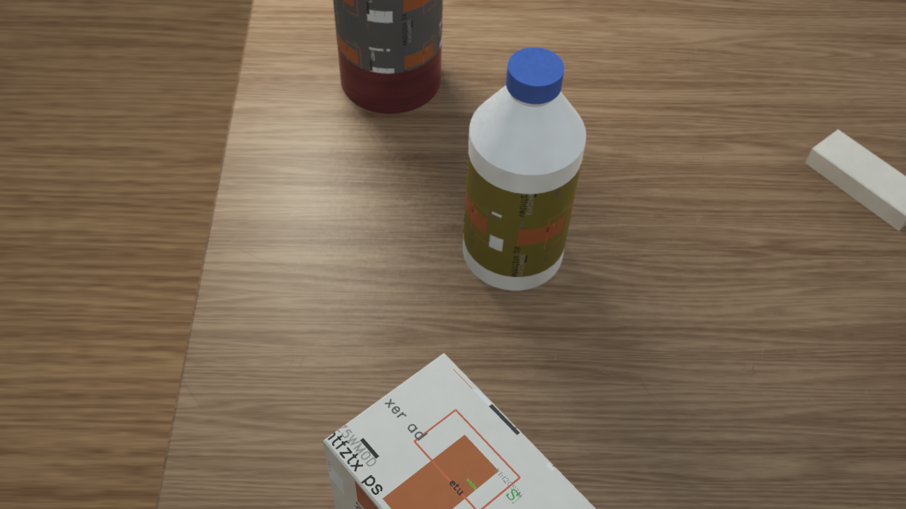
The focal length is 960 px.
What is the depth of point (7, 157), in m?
1.56
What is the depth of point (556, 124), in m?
0.52
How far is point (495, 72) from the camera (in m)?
0.74
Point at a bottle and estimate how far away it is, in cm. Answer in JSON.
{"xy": [522, 174], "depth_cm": 52.6}
